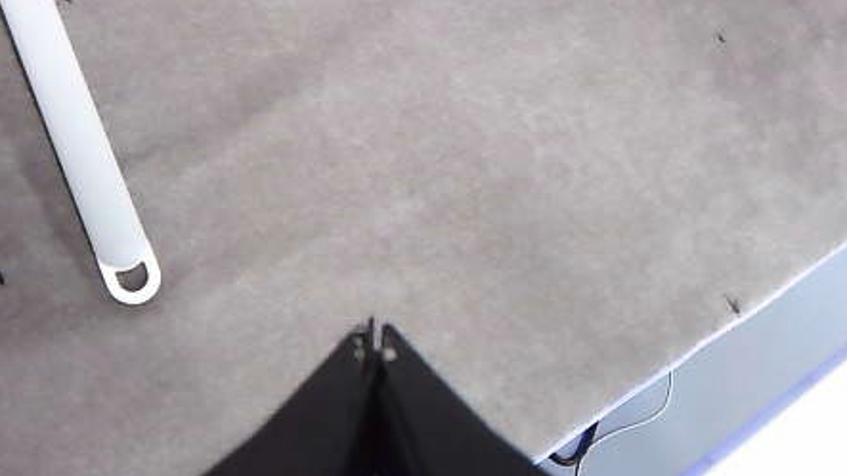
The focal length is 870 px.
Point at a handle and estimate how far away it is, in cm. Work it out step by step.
Pixel: (39, 33)
Edges: (41, 109), (89, 91)
Size in the image = √((89 − 41)² + (109 − 91)²) = 51 px
Real size ≈ 1.8 cm
Distance from the camera = focal length × real size / size in the image = 870 × 1.8 / 51 = 30.7 cm
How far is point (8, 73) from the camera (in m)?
0.336
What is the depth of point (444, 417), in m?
0.099
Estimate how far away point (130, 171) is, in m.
0.335
